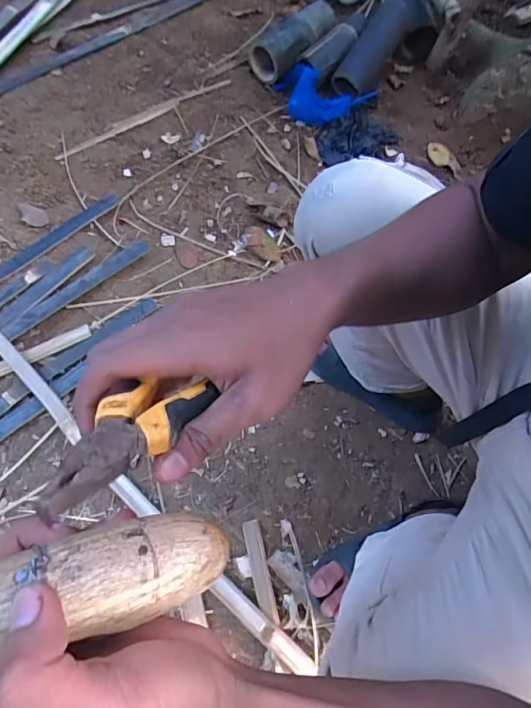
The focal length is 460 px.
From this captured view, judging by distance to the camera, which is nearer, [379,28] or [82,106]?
[379,28]

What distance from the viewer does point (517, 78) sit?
3.341 ft

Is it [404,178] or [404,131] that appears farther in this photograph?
[404,131]

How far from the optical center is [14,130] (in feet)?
3.822

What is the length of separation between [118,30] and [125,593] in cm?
150.6

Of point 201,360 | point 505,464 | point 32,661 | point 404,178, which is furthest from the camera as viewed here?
point 505,464

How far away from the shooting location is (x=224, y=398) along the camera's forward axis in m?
0.245

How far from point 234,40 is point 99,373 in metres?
1.287

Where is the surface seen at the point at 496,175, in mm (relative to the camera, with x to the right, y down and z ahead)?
(165, -127, 326)

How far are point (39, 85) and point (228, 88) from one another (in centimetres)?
51.4

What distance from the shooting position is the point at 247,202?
3.302 feet

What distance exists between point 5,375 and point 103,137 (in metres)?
0.646

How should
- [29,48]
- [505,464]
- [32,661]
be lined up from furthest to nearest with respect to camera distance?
[29,48] → [505,464] → [32,661]

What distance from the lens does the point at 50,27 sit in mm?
1234

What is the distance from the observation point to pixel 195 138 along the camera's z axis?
109.5 centimetres

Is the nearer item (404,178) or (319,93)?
(404,178)

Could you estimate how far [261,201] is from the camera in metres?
0.999

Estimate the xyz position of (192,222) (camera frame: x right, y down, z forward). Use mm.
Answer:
(-157, -284, 990)

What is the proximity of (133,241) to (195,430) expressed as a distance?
81.2 centimetres

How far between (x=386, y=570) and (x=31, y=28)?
4.943 ft

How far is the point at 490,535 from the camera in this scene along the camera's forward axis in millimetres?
411

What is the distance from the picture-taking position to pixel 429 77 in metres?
1.167

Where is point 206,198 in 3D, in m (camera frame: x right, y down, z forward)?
(-0.133, -0.347, 1.022)
